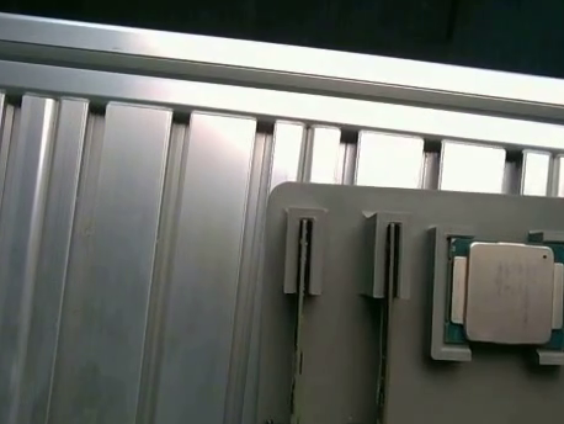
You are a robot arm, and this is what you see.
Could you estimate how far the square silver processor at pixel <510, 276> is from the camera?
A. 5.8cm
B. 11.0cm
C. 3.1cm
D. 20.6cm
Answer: D
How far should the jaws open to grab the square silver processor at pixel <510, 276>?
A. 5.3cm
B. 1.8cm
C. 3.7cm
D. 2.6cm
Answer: C
